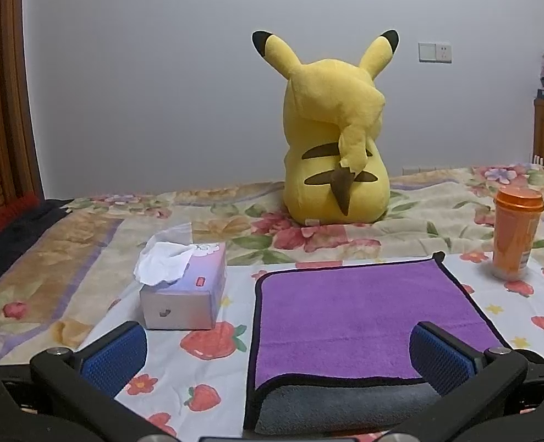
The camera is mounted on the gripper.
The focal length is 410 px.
Depth of the spot at pixel (23, 209) from the viewer? A rough figure will do.
Answer:
Roughly 86 cm from the viewpoint.
If you stretched a string from the spot at pixel (533, 246) straight to the spot at pixel (23, 209), how long would it be? A rough figure will do.
Answer:
My estimate is 112 cm.
Does the spot at pixel (533, 246) or the spot at pixel (23, 227) sit farther from the camera?
Answer:
I'd go with the spot at pixel (23, 227).
What's the range from the camera to the spot at pixel (3, 191)? A rough figure will do.
Answer:
83 cm or so.
100 cm: is the spot at pixel (446, 134) farther than that from the camera? Yes or no?
Answer:
Yes.
For this image, is the spot at pixel (201, 13) less than 78 cm away from the camera? Yes or no?
Answer:
No.
What distance is there between the spot at pixel (446, 134) and the spot at pixel (201, 13)? A rough figure will do.
Answer:
126 cm
Report the depth value at the spot at pixel (428, 253). A rough figure will do.
Answer:
70 cm.
